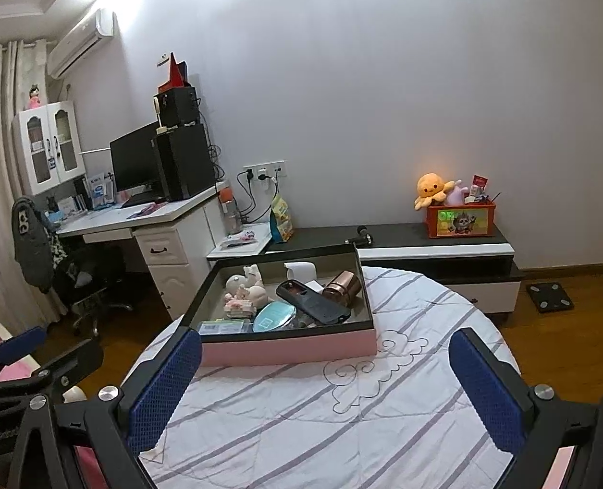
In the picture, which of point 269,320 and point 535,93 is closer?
point 269,320

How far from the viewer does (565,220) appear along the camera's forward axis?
3.905ft

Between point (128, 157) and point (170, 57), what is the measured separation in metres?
0.713

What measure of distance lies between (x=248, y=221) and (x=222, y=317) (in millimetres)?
1278

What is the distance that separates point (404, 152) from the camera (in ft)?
4.420

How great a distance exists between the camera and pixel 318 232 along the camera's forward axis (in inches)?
61.63

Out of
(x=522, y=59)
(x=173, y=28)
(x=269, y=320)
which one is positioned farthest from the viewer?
(x=173, y=28)

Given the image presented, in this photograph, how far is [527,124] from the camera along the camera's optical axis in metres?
1.081

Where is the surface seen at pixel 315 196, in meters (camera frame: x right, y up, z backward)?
(0.073, 0.254, -1.574)

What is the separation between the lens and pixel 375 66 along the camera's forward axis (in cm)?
120.7

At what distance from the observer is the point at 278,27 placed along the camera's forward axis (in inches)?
48.42

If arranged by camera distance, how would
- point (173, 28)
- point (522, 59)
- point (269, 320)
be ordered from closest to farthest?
point (269, 320), point (522, 59), point (173, 28)

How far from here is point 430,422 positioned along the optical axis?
0.247m

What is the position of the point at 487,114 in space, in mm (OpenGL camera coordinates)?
(897, 644, -1137)

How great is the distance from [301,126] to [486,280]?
3.772 feet

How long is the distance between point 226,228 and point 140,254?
1060 millimetres

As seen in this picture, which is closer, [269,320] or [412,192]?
[269,320]

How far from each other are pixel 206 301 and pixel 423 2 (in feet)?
5.100

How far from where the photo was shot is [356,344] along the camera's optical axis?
35.4 centimetres

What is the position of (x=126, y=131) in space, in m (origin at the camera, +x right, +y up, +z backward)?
(-1.259, 0.797, -1.731)

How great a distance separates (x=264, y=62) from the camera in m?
1.330

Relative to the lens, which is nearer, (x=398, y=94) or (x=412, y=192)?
(x=398, y=94)

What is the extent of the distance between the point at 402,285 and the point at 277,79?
4.278 ft
